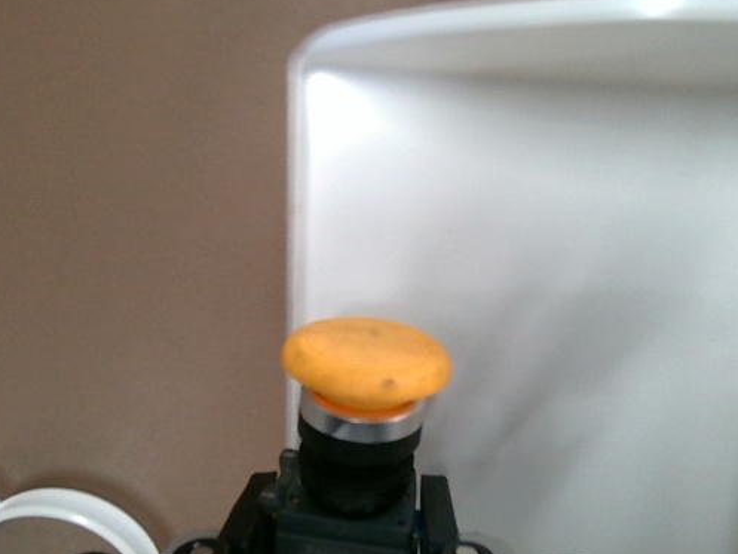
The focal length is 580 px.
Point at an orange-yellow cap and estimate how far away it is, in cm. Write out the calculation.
Pixel: (371, 366)
Edges: (282, 350), (445, 383)
Size in pixels = sqrt((445 - 282)**2 + (383 - 350)**2) = 166 px
Physical size ~ 3.8 cm
Distance = focal length * physical size / size in pixels = 580 * 3.8 / 166 = 13.3 cm
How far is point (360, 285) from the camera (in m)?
0.160
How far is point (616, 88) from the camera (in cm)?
14.6
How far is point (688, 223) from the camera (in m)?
0.156
